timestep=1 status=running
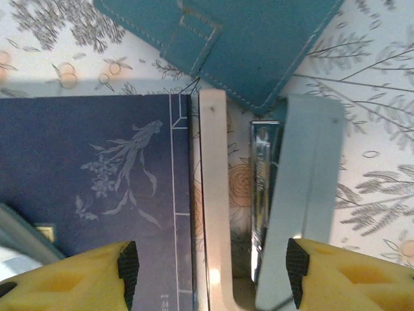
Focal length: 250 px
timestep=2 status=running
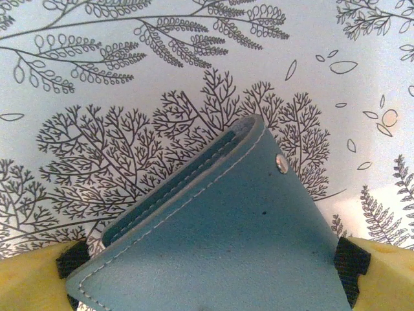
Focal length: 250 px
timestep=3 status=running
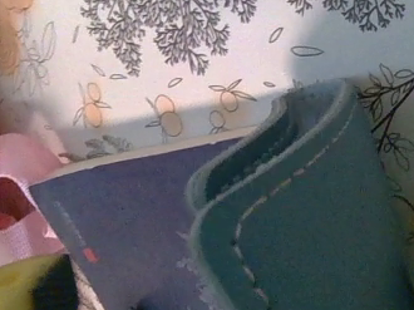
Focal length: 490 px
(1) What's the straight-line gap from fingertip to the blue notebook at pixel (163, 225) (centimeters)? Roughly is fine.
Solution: 8
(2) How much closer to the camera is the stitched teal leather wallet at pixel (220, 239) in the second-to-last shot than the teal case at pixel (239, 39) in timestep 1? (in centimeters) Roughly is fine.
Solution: 5
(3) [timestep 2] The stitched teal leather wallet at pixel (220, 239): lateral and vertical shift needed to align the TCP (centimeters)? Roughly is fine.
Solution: right: 0, up: 1
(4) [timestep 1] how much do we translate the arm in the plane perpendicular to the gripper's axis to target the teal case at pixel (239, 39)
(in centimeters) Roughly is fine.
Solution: right: 2, up: 7
